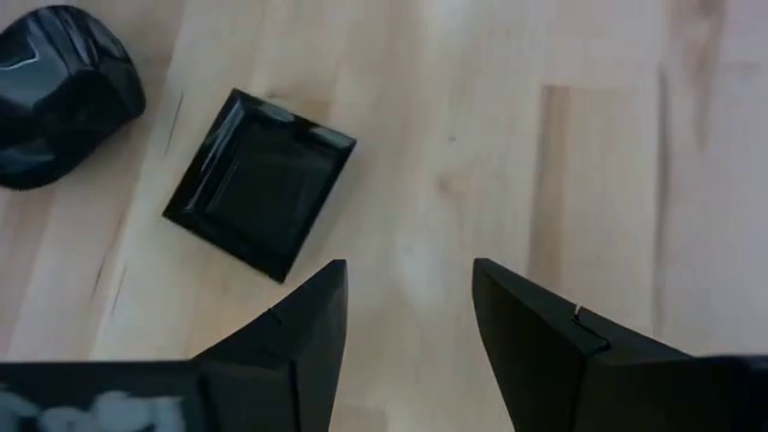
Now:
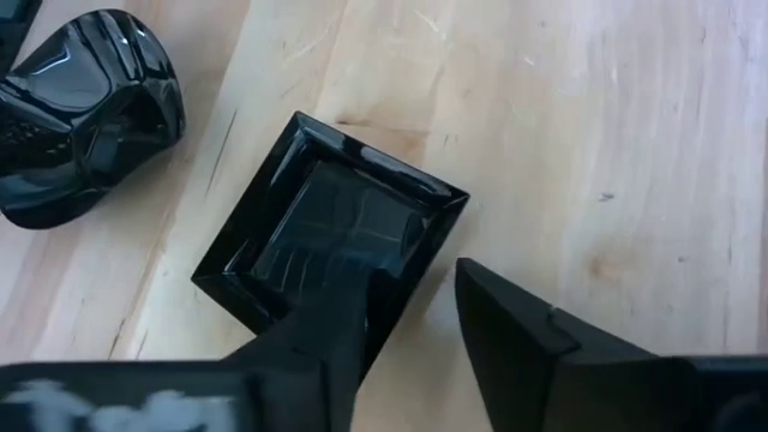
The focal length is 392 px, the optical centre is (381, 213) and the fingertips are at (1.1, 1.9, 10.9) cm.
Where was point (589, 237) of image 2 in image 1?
[439, 166]
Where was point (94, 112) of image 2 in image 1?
[54, 96]
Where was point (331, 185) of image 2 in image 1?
[264, 142]
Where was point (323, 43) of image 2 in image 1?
[252, 34]
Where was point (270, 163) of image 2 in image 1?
[215, 129]
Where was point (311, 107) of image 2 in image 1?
[246, 83]
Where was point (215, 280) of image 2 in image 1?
[182, 213]
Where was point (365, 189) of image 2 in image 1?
[288, 143]
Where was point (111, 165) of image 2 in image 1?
[78, 139]
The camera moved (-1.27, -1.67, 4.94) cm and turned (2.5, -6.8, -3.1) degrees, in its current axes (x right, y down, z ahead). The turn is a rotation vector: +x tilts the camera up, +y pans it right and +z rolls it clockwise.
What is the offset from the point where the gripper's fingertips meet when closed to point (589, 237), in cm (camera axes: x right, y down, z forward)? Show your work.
Match in image 1: (439, 166)
Lens distortion: small
Corrected for the turn = (439, 166) rotated by (-2.5, 6.8, 3.1) degrees = (489, 187)
Disparity in x = 489 - 589 = -100 px
Pixels from centre = 489 - 381 = 108 px
Depth = (focal length * move right - pixels from centre * move ahead) / disparity = (392 * (-1.27) - 108 * 4.94) / (-100) = (-497.84 - 533.52) / (-100) = -1031.36 / (-100) = 10.3 cm
Right of the camera = (x - centre x) * depth / focal length = (589 - 381) * 10.3 / 392 = 5.5 cm
Down from the camera = (y - centre y) * depth / focal length = (237 - 213) * 10.3 / 392 = 0.6 cm
Offset = (right, down, depth) - fingertips = (5.5, 0.6, 10.3) - (1.1, 1.9, 10.9) = (4.4, -1.3, -0.6) cm
Would the fingertips close on that exact spot? maybe
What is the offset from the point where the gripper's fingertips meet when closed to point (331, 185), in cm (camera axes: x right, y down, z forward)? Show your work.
Match in image 1: (264, 142)
Lens distortion: small
Corrected for the turn = (264, 142) rotated by (-2.5, 6.8, 3.1) degrees = (317, 156)
Disparity in y = 156 - 185 = -29 px
Pixels from centre = 156 - 213 = -57 px
Depth = (focal length * move down - pixels from centre * move ahead) / disparity = (392 * (-1.67) - (-57) * 4.94) / (-29) = (-654.64 - (-281.58)) / (-29) = -373.06 / (-29) = 12.9 cm
Right of the camera = (x - centre x) * depth / focal length = (331 - 381) * 12.9 / 392 = -1.6 cm
Down from the camera = (y - centre y) * depth / focal length = (185 - 213) * 12.9 / 392 = -0.9 cm
Offset = (right, down, depth) - fingertips = (-1.6, -0.9, 12.9) - (1.1, 1.9, 10.9) = (-2.7, -2.8, 2.0) cm
Would the fingertips close on that exact spot? no
